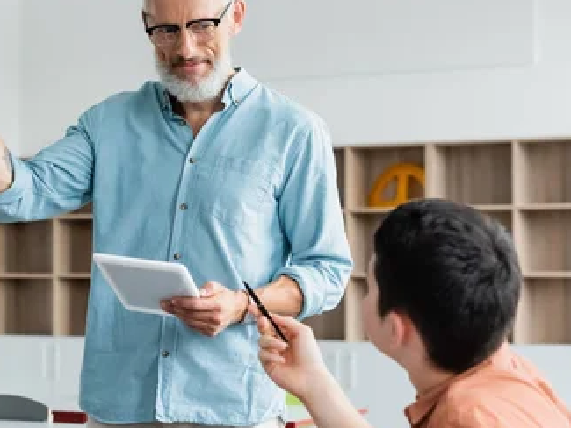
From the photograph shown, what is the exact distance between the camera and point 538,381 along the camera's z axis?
5.47ft

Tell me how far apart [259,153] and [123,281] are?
1.20ft

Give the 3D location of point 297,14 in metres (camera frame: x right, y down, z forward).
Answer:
(0.07, -1.20, 8.37)

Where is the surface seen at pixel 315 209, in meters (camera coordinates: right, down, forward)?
(0.05, -0.01, 2.34)

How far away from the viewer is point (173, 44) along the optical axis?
2.28 metres

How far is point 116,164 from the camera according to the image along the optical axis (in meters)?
2.39

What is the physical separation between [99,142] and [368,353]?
5.51 metres

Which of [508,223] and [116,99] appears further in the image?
[508,223]

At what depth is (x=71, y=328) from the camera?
8852mm

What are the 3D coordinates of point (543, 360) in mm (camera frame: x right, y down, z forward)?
(1367, 779, 7425)

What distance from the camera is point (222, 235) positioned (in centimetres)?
228

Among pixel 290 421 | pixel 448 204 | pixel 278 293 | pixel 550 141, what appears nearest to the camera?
pixel 448 204

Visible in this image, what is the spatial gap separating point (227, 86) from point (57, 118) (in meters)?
6.77

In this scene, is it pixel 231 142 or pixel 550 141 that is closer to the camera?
pixel 231 142

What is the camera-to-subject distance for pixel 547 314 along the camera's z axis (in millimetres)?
7704

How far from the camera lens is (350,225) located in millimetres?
8050

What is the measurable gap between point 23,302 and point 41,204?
6836 mm

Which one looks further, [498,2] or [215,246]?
[498,2]

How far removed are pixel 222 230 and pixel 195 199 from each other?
7 centimetres

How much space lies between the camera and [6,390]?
28.6ft

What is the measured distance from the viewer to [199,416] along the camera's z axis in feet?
7.28

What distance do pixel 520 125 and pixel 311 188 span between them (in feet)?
18.4

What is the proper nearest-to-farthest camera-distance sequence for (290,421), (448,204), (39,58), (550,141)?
1. (448,204)
2. (290,421)
3. (550,141)
4. (39,58)
